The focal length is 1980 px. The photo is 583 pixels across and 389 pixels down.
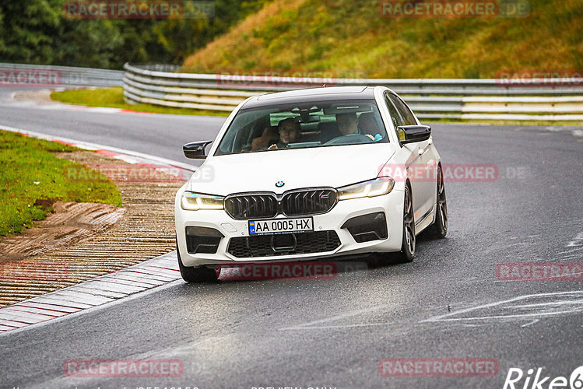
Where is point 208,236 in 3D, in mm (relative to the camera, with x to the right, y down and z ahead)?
(-694, 350, 16673)

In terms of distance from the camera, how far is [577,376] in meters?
10.5

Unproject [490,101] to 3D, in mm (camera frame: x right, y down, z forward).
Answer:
(4859, -2268, 48305)

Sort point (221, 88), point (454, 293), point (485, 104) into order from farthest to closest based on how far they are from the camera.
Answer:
point (221, 88) > point (485, 104) > point (454, 293)

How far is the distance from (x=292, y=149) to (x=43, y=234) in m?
4.61

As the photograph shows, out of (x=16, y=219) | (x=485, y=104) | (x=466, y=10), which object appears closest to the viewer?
(x=16, y=219)

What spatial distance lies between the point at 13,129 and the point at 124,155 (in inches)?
377

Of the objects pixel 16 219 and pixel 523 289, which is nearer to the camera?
pixel 523 289

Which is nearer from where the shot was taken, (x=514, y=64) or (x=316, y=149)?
(x=316, y=149)

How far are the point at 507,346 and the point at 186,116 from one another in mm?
42359

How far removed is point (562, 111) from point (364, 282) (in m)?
31.0

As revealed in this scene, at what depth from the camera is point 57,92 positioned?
78879 millimetres

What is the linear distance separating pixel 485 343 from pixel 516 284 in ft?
11.1

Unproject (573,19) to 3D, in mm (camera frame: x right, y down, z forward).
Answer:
(9626, -5970, 67671)

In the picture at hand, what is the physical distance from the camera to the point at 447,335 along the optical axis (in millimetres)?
12406

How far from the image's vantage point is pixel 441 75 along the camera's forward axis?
6562cm

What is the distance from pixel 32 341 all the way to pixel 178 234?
338 cm

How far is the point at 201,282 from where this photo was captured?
1752cm

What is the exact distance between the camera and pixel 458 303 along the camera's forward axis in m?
14.2

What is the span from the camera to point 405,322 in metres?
13.2

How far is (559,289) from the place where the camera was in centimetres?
1470

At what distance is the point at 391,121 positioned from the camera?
1905 cm

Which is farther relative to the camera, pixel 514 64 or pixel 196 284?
pixel 514 64
